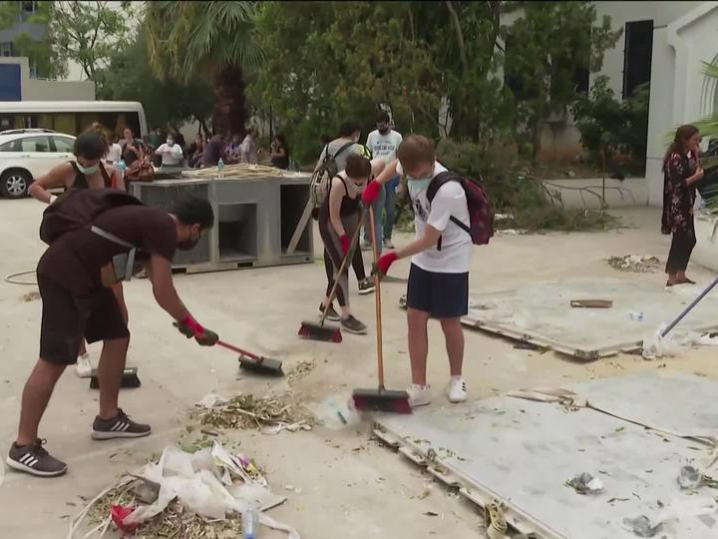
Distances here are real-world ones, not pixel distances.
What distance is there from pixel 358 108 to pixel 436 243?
6547 millimetres

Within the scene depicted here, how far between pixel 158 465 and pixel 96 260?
93cm

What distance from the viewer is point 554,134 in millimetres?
13534

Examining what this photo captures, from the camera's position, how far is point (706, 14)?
1235cm

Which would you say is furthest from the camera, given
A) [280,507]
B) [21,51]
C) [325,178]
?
[21,51]

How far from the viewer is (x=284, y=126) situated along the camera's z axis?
13.0 meters

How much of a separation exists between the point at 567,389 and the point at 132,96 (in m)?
21.6

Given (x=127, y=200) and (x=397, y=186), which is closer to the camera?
(x=127, y=200)

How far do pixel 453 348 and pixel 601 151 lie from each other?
36.2ft

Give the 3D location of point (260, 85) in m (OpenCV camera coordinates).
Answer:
(-1.27, -2.38, 10.99)

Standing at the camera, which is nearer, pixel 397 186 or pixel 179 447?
pixel 179 447

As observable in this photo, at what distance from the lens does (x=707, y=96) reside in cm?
1257

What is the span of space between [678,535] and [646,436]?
3.37ft

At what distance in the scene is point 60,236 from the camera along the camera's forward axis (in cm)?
376

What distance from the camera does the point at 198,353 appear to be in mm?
5709

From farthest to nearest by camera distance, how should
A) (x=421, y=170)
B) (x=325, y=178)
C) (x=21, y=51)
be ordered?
(x=21, y=51) > (x=325, y=178) > (x=421, y=170)

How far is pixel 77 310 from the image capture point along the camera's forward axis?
3775 millimetres

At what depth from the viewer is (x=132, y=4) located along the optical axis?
4474 millimetres

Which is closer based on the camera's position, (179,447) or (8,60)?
(179,447)

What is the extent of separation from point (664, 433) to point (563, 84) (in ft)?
24.4

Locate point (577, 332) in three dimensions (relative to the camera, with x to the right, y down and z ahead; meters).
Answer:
(1.56, 0.45, 6.12)

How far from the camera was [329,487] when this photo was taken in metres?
3.76

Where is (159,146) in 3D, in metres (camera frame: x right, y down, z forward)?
(-4.57, -2.81, 19.34)
